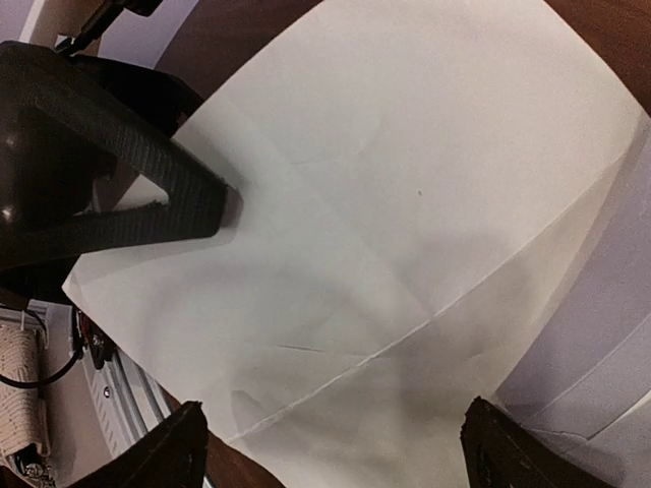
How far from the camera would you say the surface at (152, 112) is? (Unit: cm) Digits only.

15.6

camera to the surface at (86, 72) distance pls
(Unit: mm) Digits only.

103

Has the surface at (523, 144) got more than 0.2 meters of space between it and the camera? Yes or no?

no

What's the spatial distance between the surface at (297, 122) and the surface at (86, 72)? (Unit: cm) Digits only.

9.5

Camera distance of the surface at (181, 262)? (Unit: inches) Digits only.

4.2

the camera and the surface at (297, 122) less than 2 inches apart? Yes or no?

no

